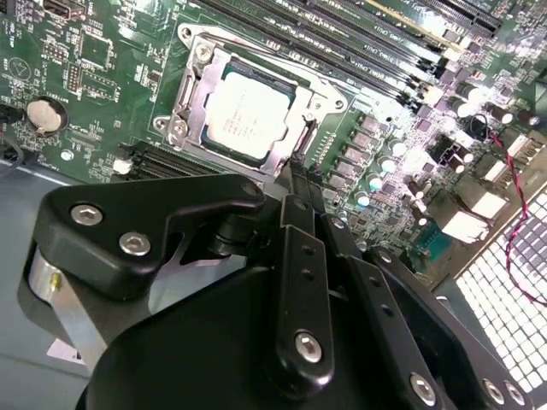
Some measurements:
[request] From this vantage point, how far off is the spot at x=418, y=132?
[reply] 0.208 m.
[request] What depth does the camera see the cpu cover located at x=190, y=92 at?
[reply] 0.195 m.
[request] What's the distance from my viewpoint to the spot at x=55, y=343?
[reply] 0.146 m.
